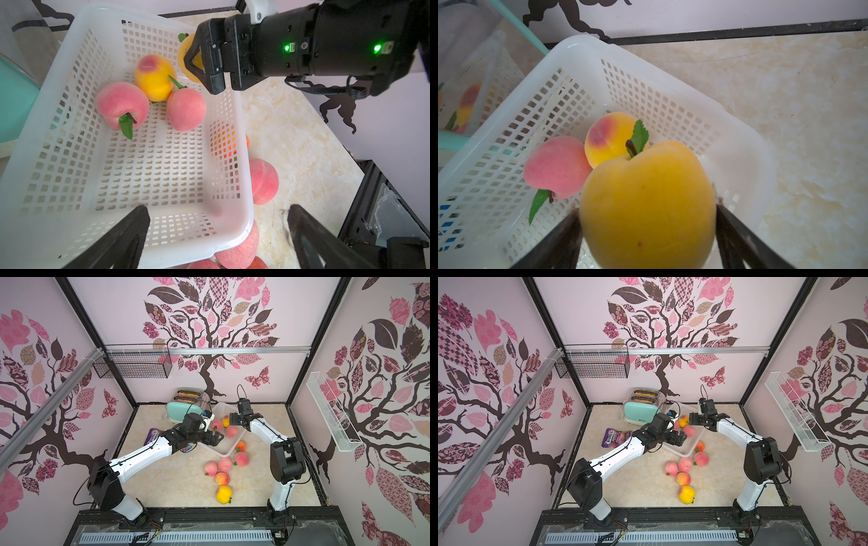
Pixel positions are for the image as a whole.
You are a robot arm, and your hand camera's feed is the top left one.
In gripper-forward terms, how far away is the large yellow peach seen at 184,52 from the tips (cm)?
That'd be 17.0cm.

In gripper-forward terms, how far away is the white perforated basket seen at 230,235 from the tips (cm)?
That'd be 5.1cm.

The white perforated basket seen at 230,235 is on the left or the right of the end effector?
Right!

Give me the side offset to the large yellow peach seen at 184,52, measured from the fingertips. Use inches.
1.8in to the left, more or less.

